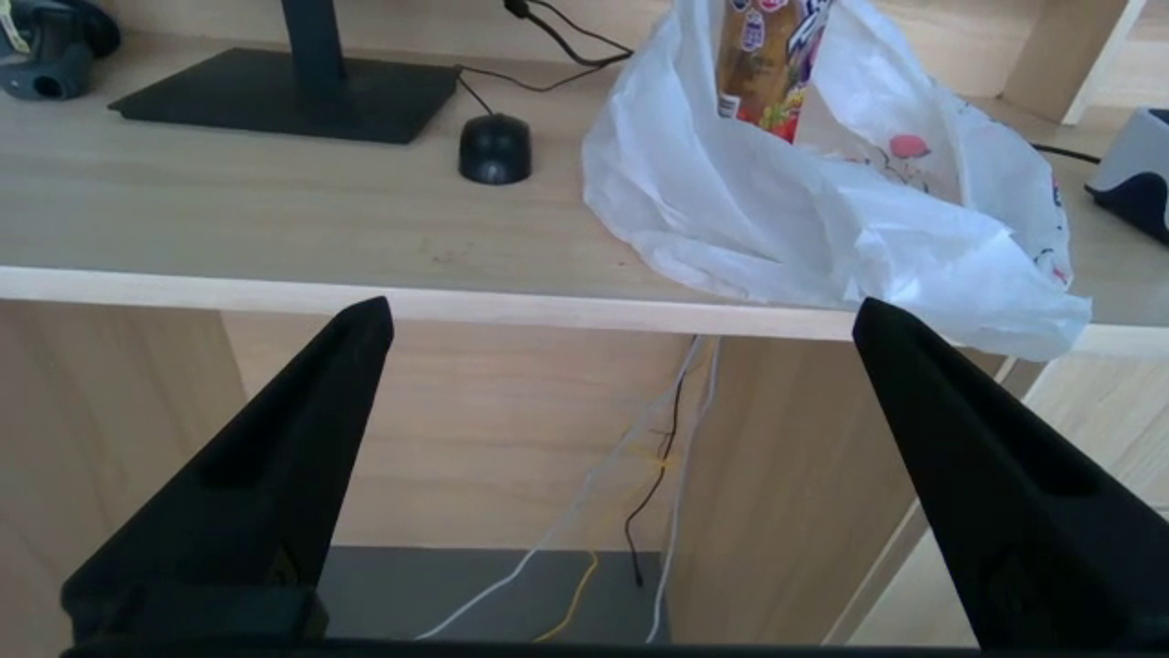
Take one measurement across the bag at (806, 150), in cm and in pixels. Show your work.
Physical span ≈ 27.8 cm
Endpoints: (603, 108), (1061, 204)
Span in pixels = sqrt((1061 - 603)^2 + (204 - 108)^2) = 468 px
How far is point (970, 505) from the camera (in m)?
0.092
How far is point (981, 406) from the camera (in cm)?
9.8
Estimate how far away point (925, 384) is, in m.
0.106
